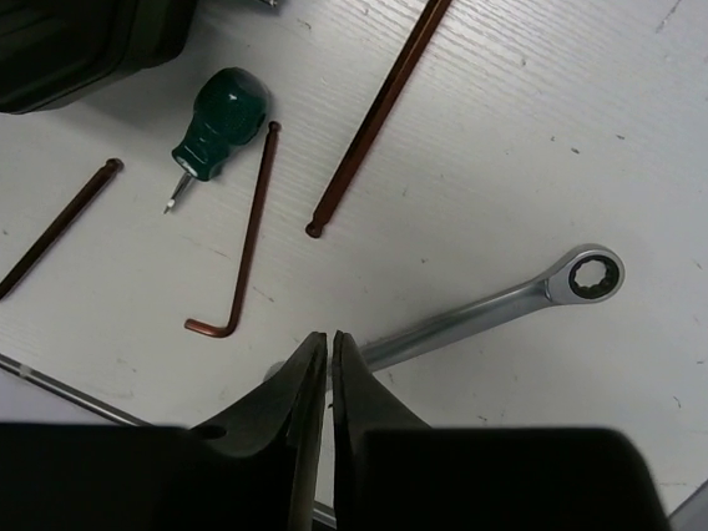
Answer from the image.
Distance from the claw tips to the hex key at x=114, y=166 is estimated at 21 centimetres.
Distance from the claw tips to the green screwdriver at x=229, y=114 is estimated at 15 centimetres.
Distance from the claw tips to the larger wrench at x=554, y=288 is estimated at 17 centimetres.
